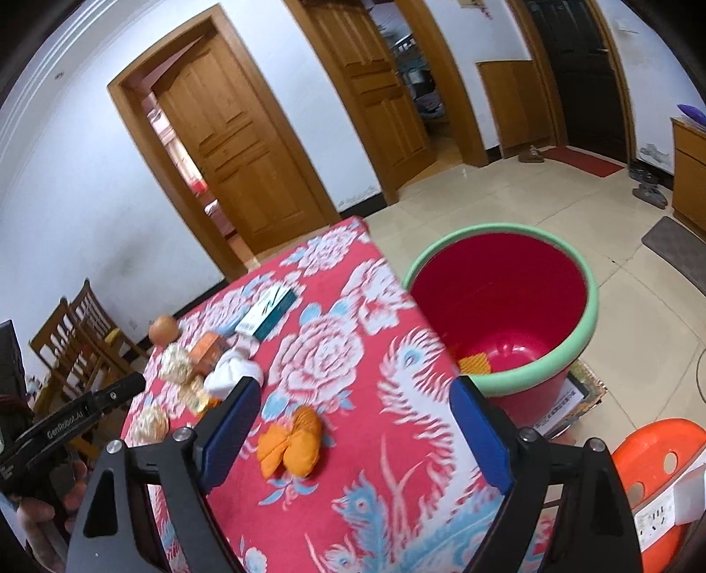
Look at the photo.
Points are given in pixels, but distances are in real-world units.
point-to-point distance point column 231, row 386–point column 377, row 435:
0.15 meters
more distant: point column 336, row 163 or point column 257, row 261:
Point column 257, row 261
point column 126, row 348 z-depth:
1.93 meters
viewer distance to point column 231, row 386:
0.25 meters
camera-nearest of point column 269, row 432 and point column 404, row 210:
Point column 269, row 432
